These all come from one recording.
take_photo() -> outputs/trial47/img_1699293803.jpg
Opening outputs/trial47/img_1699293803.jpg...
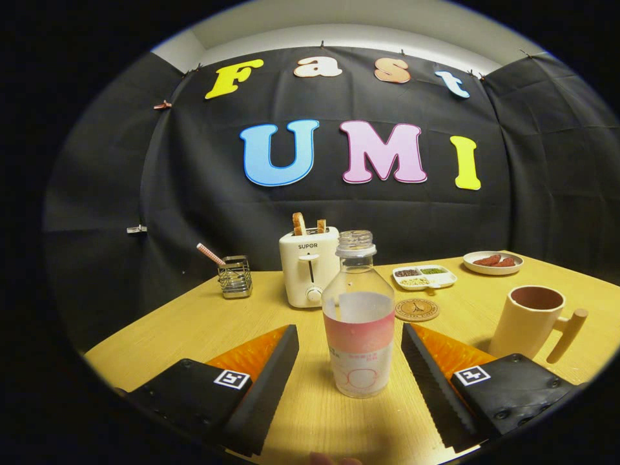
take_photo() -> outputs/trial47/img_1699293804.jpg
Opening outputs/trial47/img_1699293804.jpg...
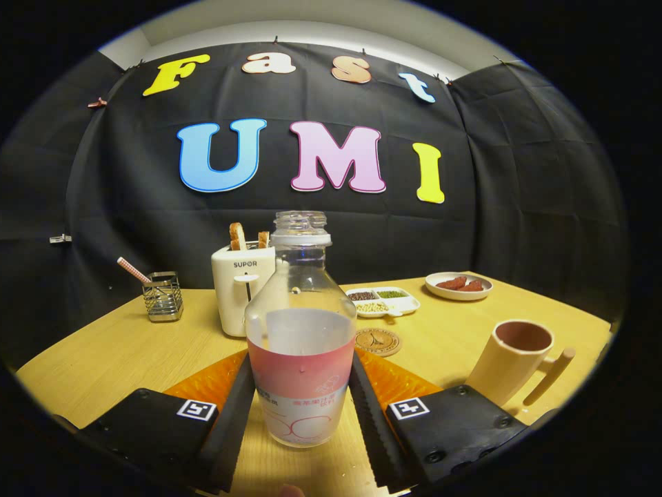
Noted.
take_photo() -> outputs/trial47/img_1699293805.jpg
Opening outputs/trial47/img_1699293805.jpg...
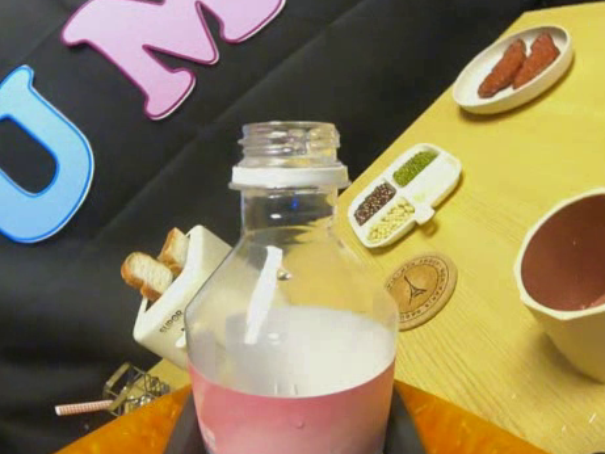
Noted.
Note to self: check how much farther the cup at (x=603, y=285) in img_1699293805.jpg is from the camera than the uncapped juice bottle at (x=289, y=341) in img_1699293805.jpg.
10.9 centimetres
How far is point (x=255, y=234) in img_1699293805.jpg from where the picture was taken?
11.4 centimetres
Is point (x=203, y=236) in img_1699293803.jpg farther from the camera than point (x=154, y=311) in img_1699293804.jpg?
yep
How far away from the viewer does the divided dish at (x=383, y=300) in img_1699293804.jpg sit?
48.2 centimetres
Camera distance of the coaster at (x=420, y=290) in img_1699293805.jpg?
40.5 centimetres
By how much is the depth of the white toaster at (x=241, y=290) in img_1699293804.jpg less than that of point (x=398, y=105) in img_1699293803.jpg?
40.0 centimetres
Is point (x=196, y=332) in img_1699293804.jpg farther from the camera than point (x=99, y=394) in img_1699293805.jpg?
nope
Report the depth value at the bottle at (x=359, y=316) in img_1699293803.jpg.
13.7 centimetres
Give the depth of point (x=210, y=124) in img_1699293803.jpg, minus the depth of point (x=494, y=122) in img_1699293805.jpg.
15.6 centimetres
